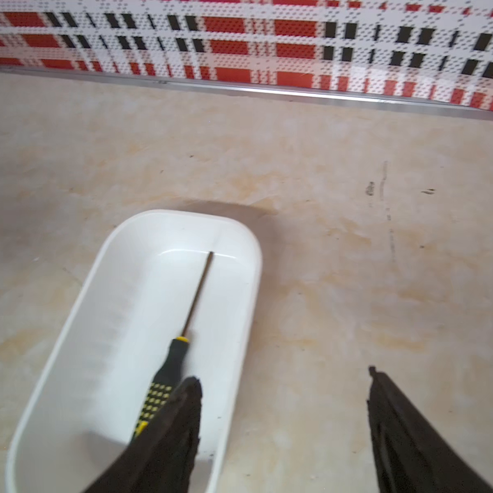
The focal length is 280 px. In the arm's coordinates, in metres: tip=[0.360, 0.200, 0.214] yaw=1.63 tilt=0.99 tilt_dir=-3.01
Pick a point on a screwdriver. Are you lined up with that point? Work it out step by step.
Screwdriver: at (165, 382)
Spot straight below the gripper: (300, 411)
Error right in the image ≈ -0.134 m
Error up in the image ≈ 0.022 m
Image right, in the arm's axes = (cos(yaw), sin(yaw)) = (cos(1.63), sin(1.63)) = (-0.059, 0.998)
Image up, in the arm's axes = (-sin(yaw), cos(yaw)) = (-0.998, -0.059)
Move = error right × image right + error up × image up = -0.134 × (-0.059, 0.998) + 0.022 × (-0.998, -0.059) = (-0.014, -0.135) m
Goal = tip + move = (0.360, 0.200) + (-0.014, -0.135) = (0.346, 0.065) m
Length of the move = √((-0.014)² + (-0.135)²) = 0.136 m
Lined up (within 0.02 m)? 0.136 ≥ 0.02, so no
